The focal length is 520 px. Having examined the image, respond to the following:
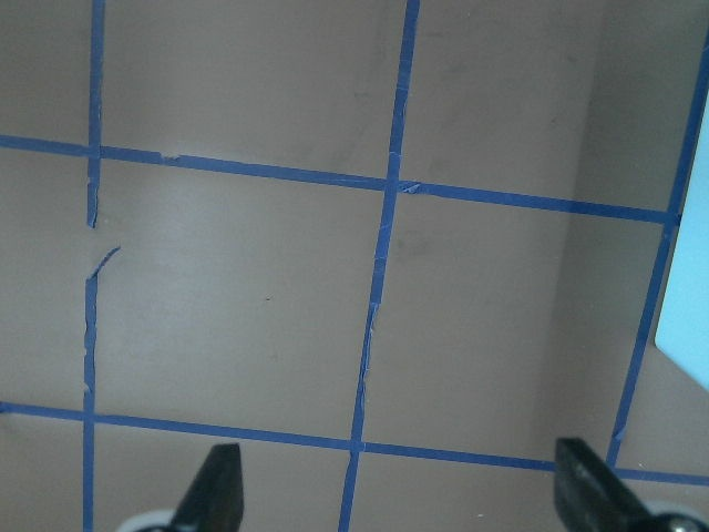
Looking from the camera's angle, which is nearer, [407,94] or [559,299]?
[407,94]

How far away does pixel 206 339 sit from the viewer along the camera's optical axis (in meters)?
0.457

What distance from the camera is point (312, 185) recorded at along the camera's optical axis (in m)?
0.428

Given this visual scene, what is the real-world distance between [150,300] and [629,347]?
1.393 feet

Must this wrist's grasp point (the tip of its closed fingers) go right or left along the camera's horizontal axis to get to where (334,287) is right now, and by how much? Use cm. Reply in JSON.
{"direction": "left", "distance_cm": 3.2}

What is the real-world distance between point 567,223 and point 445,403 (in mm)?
191

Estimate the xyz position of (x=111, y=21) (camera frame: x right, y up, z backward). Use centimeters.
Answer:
(-19.2, 19.2, -40.2)

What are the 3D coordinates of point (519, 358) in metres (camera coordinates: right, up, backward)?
(0.144, -0.082, -0.459)

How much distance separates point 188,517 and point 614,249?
42.1 centimetres

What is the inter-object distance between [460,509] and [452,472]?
4.0 cm

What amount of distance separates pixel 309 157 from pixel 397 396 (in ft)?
0.736

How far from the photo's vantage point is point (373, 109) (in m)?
0.415

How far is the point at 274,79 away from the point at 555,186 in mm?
246

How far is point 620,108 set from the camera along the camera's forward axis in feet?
1.358

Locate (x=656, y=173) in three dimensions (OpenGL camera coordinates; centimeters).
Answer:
(24.7, 7.7, -42.5)

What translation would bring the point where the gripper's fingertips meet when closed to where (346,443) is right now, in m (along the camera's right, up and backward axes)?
(-0.022, -0.107, -0.317)

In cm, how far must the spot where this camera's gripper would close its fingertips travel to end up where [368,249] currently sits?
28.8

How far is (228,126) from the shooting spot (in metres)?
0.418

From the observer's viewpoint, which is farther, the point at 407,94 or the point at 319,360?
the point at 319,360

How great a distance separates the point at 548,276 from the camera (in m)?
0.443

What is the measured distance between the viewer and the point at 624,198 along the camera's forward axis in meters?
0.429

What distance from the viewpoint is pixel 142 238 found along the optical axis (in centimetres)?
43.8

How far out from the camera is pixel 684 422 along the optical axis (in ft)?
1.547

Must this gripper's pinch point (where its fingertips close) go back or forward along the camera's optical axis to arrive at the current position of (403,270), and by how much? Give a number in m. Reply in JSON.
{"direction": "forward", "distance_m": 0.283}

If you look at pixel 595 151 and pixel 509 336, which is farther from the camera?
pixel 509 336
